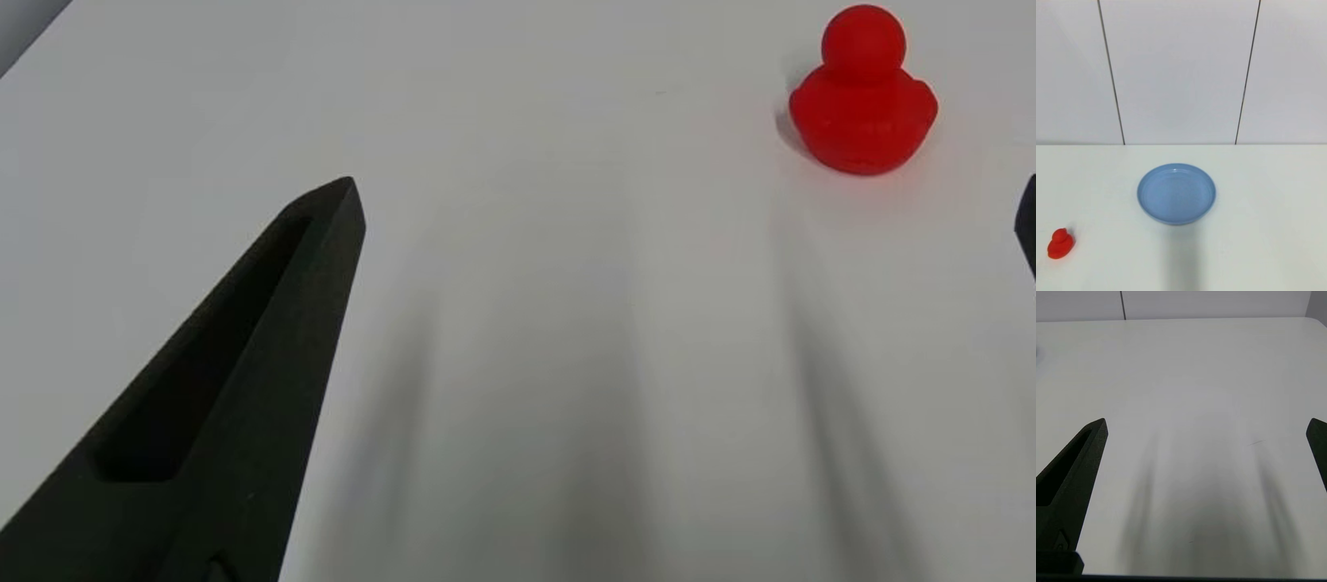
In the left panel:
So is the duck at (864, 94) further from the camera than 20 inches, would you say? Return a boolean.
false
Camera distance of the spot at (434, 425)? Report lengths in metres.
That's 0.224 metres.
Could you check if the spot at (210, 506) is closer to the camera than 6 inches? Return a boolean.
true
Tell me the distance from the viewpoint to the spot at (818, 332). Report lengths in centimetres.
About 22.4 centimetres.
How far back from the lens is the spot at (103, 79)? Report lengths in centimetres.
It's 37.7 centimetres away.
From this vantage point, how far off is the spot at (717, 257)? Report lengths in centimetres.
Somewhere near 24.9 centimetres.
